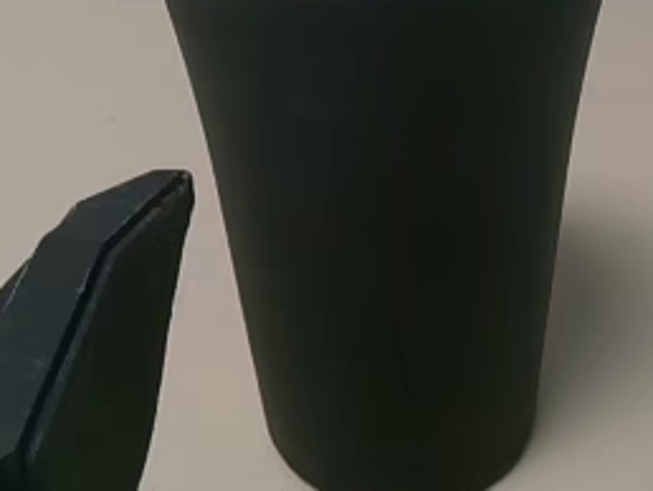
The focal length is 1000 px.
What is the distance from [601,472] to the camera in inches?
8.56

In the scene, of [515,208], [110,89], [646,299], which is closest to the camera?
[515,208]

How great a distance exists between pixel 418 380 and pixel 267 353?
0.033 meters

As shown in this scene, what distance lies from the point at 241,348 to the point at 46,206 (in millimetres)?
97

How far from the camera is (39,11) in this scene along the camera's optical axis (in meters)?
0.453

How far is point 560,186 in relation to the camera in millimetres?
186

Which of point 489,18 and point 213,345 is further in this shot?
point 213,345

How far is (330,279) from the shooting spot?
177 mm

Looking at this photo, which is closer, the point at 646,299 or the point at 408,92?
the point at 408,92

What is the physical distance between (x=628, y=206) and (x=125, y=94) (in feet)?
0.622

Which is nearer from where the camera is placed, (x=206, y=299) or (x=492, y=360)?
(x=492, y=360)

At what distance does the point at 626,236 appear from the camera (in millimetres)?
287

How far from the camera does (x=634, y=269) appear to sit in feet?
0.902

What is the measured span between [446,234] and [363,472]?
2.44 inches

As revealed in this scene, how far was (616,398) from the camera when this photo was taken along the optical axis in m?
0.235

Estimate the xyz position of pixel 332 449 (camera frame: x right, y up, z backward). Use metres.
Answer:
(0.001, -0.040, -0.206)

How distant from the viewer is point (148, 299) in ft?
0.366

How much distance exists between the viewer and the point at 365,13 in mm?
137

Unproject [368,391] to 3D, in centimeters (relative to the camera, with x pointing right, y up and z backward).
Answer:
(0.8, -2.7, -19.2)

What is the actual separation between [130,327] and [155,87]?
289 millimetres

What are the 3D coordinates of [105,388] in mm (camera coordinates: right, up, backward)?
(-21, -14, -100)

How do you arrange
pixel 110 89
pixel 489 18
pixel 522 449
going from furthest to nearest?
1. pixel 110 89
2. pixel 522 449
3. pixel 489 18
